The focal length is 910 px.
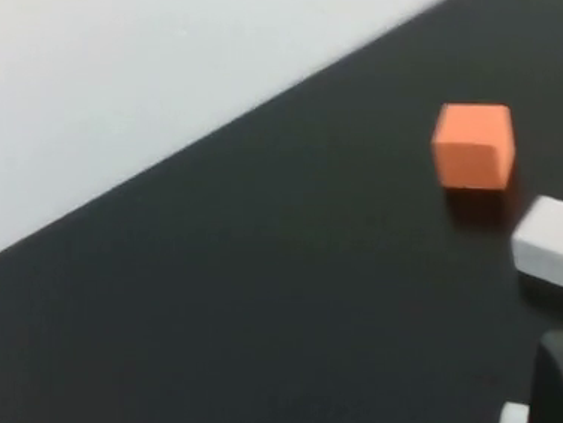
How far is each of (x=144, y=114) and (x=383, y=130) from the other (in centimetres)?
16.9

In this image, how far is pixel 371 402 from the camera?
1.475 ft

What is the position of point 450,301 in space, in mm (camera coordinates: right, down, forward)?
(89, 47, 487)

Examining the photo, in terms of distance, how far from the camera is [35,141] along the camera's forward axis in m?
0.61

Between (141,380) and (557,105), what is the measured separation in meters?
0.31

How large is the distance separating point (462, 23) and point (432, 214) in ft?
0.72

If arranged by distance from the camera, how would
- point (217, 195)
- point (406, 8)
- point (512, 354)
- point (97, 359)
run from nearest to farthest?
1. point (512, 354)
2. point (97, 359)
3. point (217, 195)
4. point (406, 8)

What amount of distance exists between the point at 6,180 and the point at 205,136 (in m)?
0.15

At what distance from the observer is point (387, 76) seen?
0.67 m

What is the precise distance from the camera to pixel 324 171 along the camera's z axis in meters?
0.60

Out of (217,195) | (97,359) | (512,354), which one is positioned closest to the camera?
(512,354)

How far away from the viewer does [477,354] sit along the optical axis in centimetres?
45.6

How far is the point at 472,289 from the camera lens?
489 millimetres

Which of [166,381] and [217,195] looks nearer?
[166,381]

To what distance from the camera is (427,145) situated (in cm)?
59.2

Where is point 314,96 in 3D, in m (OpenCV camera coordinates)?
(0.025, -0.086, 0.673)

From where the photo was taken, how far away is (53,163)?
0.62m

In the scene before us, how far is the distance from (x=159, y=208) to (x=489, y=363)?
259 millimetres

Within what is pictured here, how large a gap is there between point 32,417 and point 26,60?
22.5 centimetres

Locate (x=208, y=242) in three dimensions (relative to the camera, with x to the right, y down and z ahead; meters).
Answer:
(-0.046, 0.020, 0.575)

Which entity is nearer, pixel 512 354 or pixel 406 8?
pixel 512 354

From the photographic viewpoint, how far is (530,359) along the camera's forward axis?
44.6 centimetres

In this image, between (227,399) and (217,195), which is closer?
(227,399)
